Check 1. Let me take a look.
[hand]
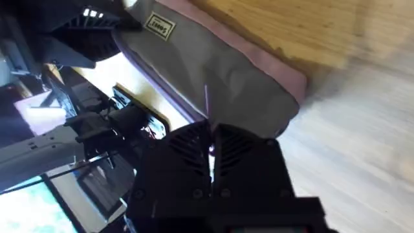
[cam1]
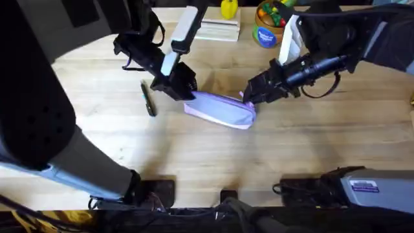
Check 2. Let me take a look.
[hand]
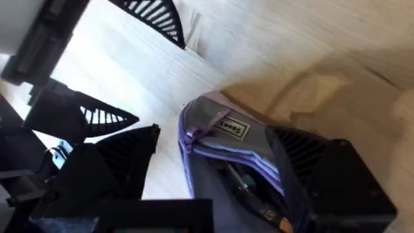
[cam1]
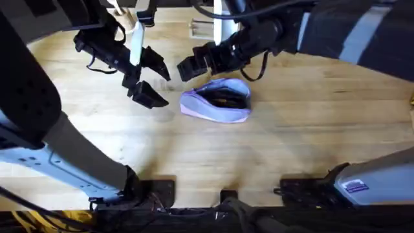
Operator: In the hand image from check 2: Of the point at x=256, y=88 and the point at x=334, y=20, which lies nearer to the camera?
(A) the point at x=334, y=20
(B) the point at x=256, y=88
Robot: A
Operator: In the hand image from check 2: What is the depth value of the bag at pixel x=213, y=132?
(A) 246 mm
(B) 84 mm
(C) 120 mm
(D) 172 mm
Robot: A
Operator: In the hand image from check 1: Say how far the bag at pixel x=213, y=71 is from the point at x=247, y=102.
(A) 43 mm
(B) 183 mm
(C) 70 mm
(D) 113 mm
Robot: A
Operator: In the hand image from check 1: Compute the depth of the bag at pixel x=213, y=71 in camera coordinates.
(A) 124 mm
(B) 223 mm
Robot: B
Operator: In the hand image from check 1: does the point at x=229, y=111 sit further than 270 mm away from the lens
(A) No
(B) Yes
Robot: A
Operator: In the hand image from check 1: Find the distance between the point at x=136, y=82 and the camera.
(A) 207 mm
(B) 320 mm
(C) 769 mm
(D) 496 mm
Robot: D
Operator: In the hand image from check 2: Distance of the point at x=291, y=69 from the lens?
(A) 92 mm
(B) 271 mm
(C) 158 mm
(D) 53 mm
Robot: B
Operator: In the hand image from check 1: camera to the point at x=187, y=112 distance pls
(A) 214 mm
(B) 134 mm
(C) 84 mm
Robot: A
